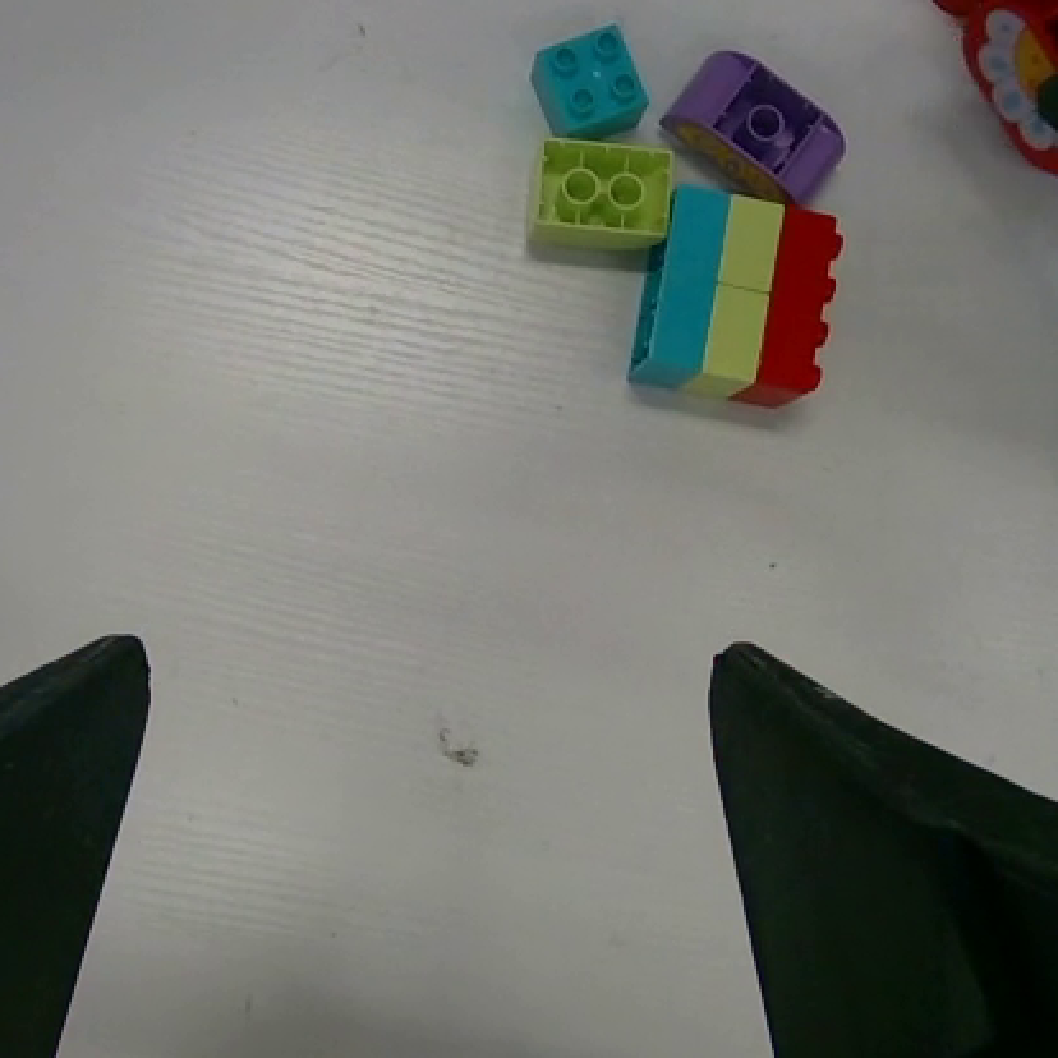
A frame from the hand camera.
Query: Between the purple brick near column 770, row 141 and the image centre, which has the larger pixel x-coordinate, the object or the centre?
Result: The object.
Query: To guard the purple brick near column 770, row 141 against a sideways collision with the small teal brick near column 589, row 90, on which side of the purple brick near column 770, row 141 should a bumper go, left or right?
Result: Left.
